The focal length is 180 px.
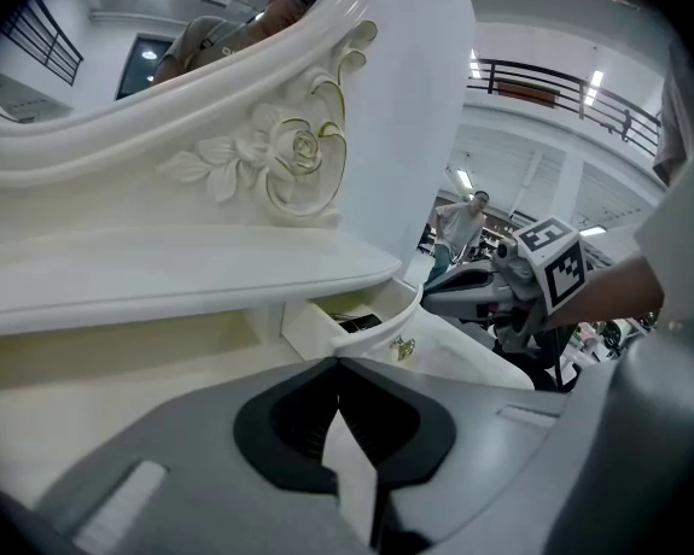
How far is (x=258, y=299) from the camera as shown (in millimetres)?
99

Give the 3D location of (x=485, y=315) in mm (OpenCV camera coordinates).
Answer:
(152, 43, 172)

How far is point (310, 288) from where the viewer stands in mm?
123

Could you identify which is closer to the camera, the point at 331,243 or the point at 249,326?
the point at 249,326

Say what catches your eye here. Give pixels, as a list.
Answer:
- railed gallery (554, 86)
- person (465, 220)

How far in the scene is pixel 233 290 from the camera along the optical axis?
3.54 inches

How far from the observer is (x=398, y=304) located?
232mm

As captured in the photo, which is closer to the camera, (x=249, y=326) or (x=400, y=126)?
(x=249, y=326)

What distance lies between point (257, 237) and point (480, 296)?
9.58 inches

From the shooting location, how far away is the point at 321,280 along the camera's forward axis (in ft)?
0.427

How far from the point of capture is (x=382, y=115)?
261 millimetres

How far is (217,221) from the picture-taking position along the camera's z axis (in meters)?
0.166

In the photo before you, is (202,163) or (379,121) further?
(379,121)

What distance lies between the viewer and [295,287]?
115 millimetres

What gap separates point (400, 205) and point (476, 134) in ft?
9.769

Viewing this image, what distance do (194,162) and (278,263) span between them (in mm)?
132

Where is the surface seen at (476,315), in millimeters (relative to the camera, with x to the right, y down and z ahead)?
(140, 42, 175)

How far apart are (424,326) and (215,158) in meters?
0.369
